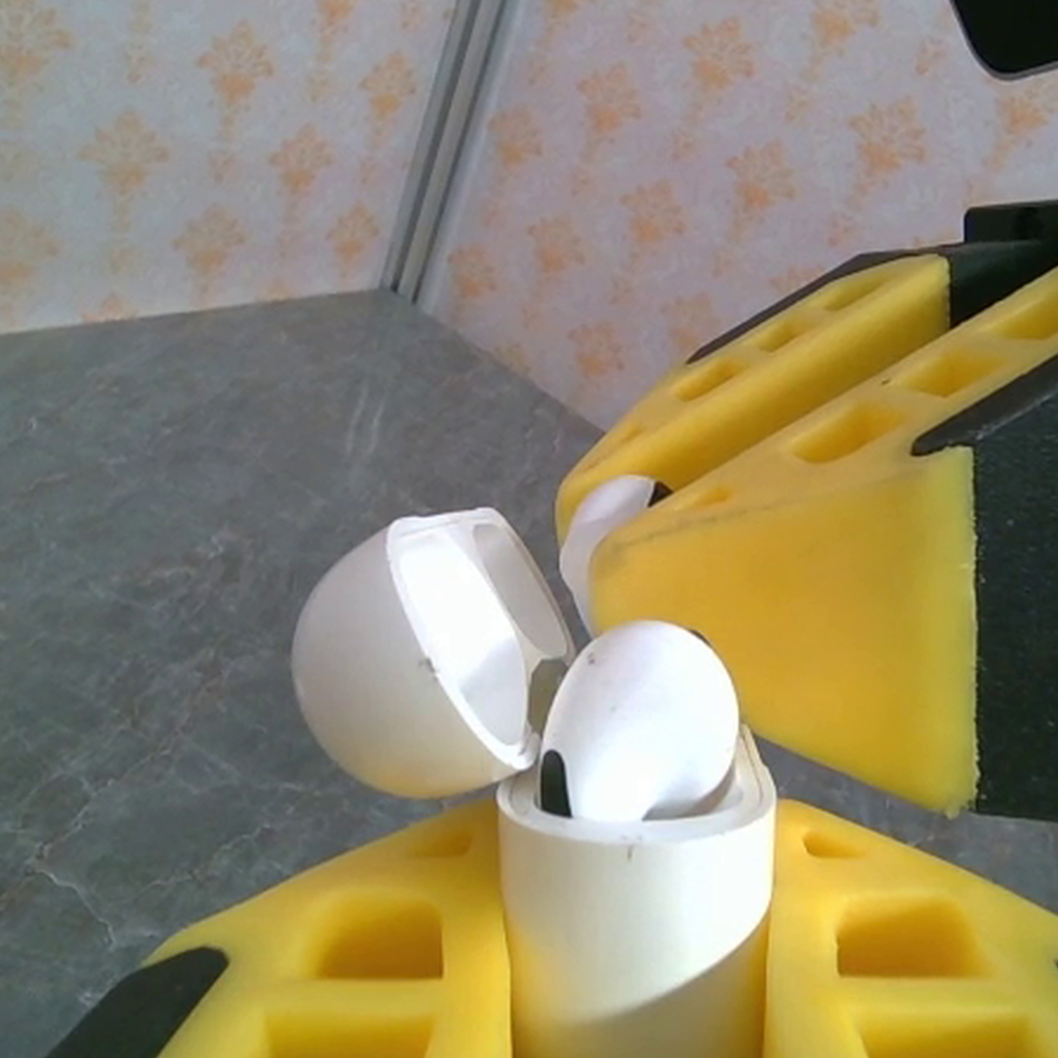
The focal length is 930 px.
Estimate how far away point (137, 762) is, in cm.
35.3
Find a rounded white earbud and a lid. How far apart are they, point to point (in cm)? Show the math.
Rounded white earbud: at (645, 720), depth ≈ 6.8 cm
Lid: at (426, 638), depth ≈ 6.3 cm
Difference across the image ≈ 1.6 cm
Depth difference = 6.8 - 6.3 = 0.5 cm
Total distance = √(difference across the image² + depth difference²) = √(1.6² + 0.5²) = 1.7 cm
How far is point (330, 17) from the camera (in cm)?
64.3
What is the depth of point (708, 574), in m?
0.089
